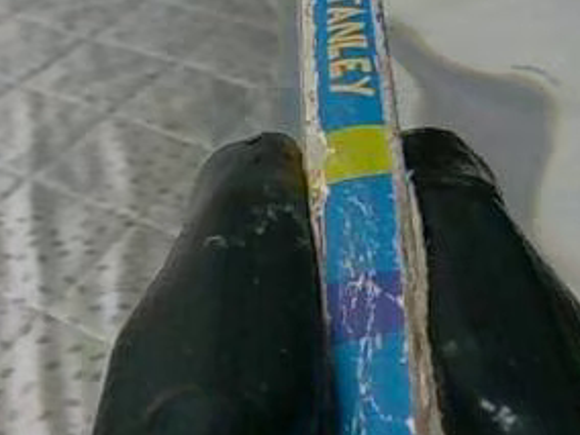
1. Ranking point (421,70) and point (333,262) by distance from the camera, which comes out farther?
point (421,70)
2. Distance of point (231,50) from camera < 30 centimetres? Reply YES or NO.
NO
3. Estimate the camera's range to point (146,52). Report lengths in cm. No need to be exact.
77 centimetres
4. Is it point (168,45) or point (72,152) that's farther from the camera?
point (168,45)
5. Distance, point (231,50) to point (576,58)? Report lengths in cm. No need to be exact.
36 centimetres
